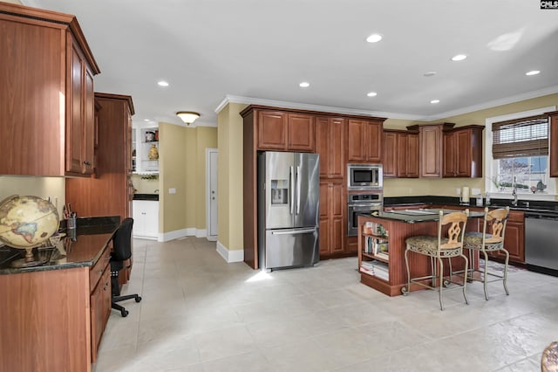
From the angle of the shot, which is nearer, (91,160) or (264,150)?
(91,160)

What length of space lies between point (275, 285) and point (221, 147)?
269 centimetres

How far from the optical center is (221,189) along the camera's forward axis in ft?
18.4

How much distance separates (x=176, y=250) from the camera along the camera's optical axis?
593 centimetres

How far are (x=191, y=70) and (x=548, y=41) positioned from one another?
3.87m

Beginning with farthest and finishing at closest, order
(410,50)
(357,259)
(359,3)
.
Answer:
1. (357,259)
2. (410,50)
3. (359,3)

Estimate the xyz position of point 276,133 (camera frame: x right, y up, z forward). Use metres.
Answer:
(-0.03, 0.82, 4.76)

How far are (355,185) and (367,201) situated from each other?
0.37 m

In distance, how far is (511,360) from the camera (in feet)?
7.43

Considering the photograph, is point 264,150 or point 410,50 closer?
point 410,50

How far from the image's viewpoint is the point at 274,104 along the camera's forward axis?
207 inches

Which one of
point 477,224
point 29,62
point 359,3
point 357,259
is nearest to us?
point 29,62

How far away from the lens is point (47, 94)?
1.90 meters

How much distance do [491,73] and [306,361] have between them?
413 centimetres

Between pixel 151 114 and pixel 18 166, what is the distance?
486 cm

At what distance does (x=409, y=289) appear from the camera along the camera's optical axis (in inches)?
142

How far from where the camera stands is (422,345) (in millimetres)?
2482

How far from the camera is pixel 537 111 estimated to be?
15.8 feet

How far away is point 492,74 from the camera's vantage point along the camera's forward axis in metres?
4.02

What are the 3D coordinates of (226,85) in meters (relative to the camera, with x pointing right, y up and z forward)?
(-0.75, 1.44, 4.37)

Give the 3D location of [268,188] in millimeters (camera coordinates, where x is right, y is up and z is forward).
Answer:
(-161, -32, 4512)

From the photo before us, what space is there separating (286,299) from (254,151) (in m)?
2.20

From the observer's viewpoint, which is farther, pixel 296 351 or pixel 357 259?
pixel 357 259
